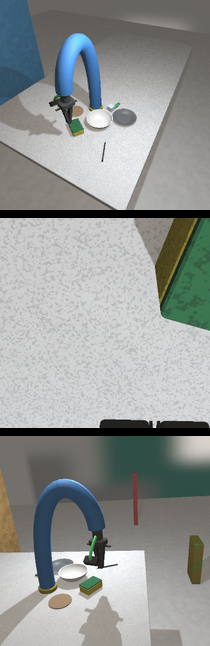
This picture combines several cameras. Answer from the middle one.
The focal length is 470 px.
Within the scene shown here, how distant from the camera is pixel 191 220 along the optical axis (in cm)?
16.1

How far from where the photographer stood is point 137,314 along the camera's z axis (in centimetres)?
21.4

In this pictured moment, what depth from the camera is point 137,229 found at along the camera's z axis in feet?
0.629

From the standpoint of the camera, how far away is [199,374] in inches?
9.16

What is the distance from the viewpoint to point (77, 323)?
0.218 meters

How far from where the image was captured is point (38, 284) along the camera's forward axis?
207mm

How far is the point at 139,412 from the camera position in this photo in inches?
9.75
